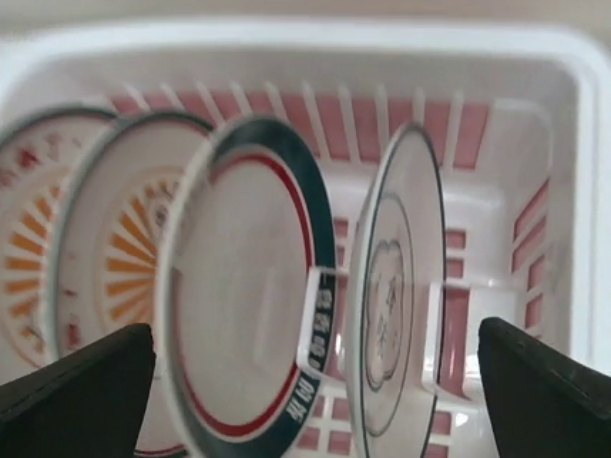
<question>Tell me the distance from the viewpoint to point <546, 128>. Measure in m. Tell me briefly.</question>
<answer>Close to 0.278 m.</answer>
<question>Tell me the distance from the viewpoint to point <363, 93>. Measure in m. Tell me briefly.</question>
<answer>Close to 0.299 m.</answer>
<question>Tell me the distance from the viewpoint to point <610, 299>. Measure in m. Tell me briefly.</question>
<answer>Close to 0.216 m.</answer>
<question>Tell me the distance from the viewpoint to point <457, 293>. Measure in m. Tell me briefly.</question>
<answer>Close to 0.323 m.</answer>
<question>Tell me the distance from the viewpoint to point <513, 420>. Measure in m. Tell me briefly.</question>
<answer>Close to 0.115 m.</answer>
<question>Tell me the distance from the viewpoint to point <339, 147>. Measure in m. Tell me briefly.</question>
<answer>Close to 0.359 m.</answer>
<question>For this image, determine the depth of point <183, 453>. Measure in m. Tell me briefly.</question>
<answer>Maybe 0.289 m.</answer>
